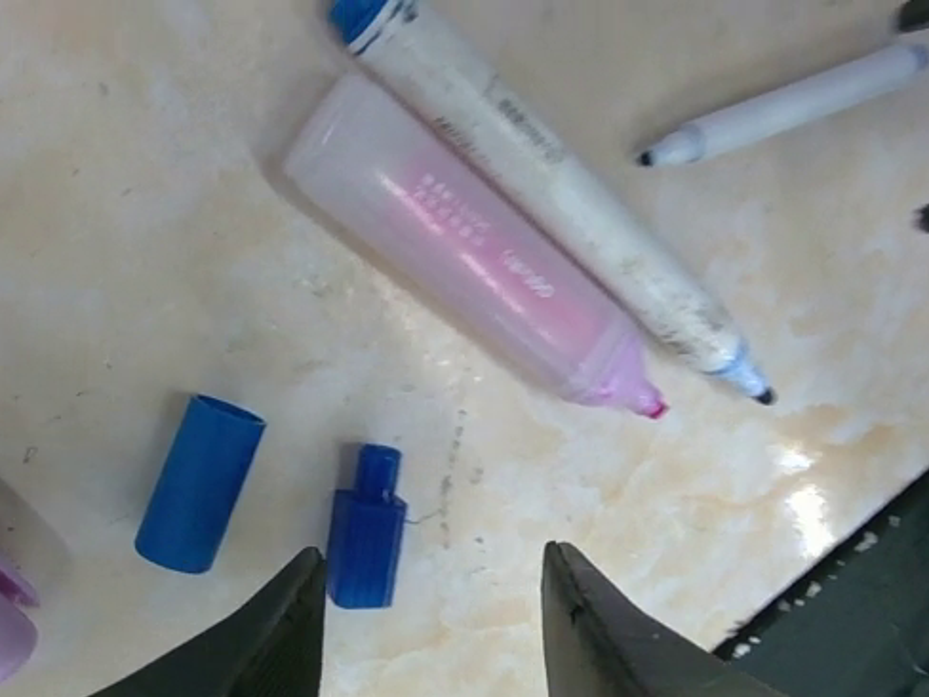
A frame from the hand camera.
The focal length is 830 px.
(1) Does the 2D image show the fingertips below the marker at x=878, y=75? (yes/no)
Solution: yes
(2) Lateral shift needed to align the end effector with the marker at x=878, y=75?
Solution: 10.6 cm right
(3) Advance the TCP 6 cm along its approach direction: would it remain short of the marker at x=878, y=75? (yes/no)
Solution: yes
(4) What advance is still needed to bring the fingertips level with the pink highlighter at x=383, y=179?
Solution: 5.1 cm
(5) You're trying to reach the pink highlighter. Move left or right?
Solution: left
